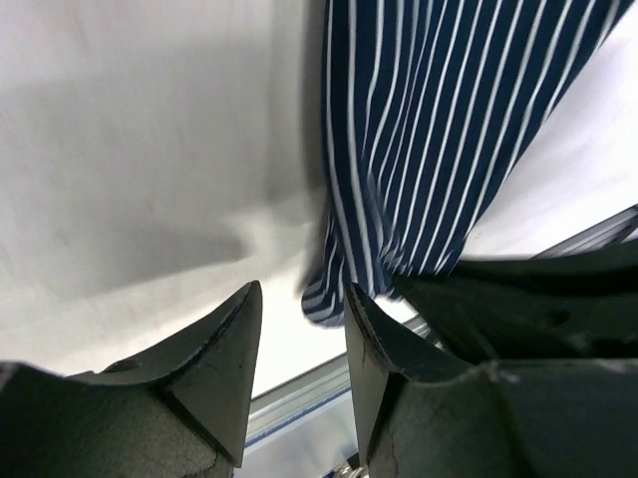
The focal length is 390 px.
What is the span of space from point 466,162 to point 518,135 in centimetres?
2.1

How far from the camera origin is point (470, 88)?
137mm

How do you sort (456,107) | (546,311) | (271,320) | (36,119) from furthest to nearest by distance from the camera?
1. (271,320)
2. (546,311)
3. (456,107)
4. (36,119)

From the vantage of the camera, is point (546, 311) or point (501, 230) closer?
point (546, 311)

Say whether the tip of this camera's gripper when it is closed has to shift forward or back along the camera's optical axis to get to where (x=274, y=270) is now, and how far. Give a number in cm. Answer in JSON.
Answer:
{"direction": "forward", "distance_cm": 2.8}

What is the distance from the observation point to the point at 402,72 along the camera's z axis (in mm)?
125

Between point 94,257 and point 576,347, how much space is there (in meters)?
0.18

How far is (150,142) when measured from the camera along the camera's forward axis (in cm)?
10.5

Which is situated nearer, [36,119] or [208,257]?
[36,119]

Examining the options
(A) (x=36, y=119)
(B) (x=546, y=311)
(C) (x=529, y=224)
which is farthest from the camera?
(C) (x=529, y=224)

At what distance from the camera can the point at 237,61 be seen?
0.332 feet

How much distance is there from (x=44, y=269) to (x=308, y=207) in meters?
0.09

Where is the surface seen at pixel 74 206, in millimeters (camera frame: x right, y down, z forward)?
(-66, -10, 106)

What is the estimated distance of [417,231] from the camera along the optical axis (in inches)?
7.03

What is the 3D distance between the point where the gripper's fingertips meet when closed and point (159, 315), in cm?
6.1

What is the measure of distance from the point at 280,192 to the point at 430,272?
3.73 inches

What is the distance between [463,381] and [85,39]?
9.5 cm

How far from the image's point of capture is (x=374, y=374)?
0.07 metres

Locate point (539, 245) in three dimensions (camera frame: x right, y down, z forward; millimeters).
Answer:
(223, 2, 390)

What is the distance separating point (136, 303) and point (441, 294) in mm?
138

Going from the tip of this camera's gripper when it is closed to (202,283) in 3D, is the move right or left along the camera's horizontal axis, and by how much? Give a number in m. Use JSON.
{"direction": "left", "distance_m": 0.041}

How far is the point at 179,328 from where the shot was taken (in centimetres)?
17.1

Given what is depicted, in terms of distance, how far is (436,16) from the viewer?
0.12m

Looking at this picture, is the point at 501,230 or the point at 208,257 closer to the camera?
the point at 208,257

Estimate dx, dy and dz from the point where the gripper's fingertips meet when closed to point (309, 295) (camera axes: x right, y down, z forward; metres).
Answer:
(0.001, 0.009, 0.047)

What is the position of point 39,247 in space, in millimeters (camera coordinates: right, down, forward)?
(-78, 1, 109)

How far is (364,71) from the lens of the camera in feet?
0.39
